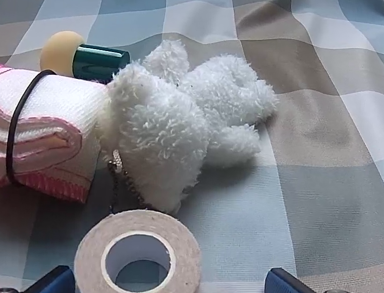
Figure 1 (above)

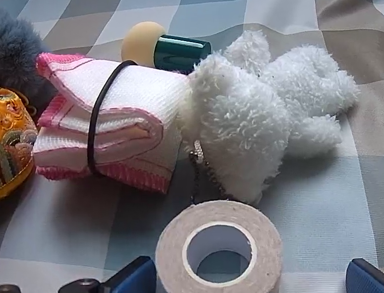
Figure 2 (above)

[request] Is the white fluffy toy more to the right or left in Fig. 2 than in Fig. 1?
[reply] right
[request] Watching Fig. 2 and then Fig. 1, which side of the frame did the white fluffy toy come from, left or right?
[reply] right
